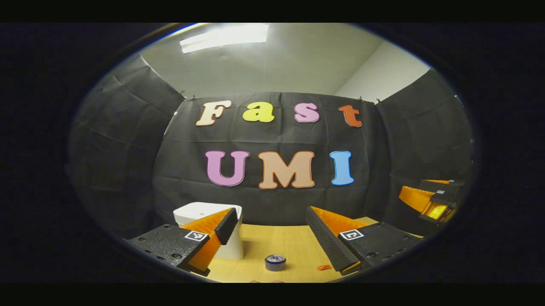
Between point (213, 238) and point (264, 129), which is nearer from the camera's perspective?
point (213, 238)

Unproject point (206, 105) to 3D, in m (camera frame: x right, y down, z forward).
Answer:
(-0.551, -0.465, 0.950)

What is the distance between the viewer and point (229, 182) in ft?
2.656

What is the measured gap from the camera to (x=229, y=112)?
92.1cm

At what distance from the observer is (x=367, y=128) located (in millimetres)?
801

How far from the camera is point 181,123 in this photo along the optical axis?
0.890 m

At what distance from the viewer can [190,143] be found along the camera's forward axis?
85.5 cm

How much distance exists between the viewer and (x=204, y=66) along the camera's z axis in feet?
4.654

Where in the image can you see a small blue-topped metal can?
(276, 262)

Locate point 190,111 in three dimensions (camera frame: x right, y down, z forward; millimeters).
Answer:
(-698, -416, 926)

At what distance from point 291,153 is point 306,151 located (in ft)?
0.311

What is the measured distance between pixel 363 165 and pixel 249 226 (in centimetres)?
89.4

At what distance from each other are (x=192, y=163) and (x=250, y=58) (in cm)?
174.4

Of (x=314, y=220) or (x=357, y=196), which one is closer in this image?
(x=314, y=220)

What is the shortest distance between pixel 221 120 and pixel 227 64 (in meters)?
1.379

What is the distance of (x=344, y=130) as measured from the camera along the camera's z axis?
2.710ft

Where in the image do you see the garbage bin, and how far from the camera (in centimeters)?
(234, 247), 29.7 centimeters

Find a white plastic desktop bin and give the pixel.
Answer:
[203, 212]

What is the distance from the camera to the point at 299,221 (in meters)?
0.761
